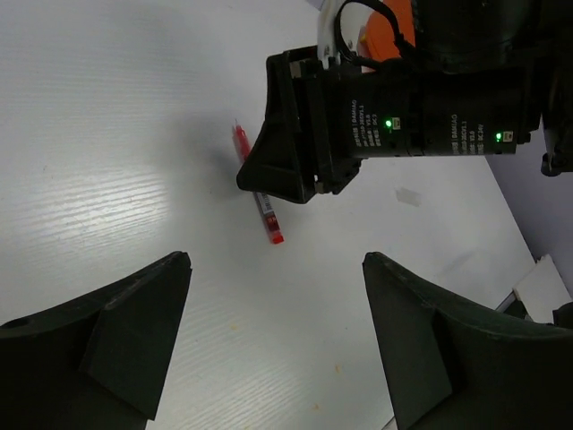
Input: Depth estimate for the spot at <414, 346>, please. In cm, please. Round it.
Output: approx. 9 centimetres
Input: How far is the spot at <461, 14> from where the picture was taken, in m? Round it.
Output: approx. 0.15 metres
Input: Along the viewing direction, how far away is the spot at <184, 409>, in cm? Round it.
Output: approx. 23 centimetres
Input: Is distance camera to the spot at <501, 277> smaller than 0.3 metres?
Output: no
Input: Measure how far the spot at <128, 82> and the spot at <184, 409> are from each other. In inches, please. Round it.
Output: approx. 10 inches
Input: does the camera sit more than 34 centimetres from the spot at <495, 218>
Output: yes
